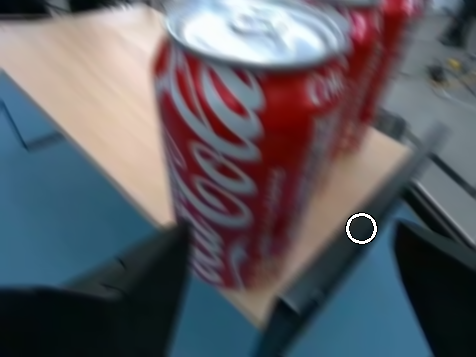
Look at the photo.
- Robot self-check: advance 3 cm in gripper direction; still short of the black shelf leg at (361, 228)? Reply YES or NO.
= YES
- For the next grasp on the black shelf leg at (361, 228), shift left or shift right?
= right
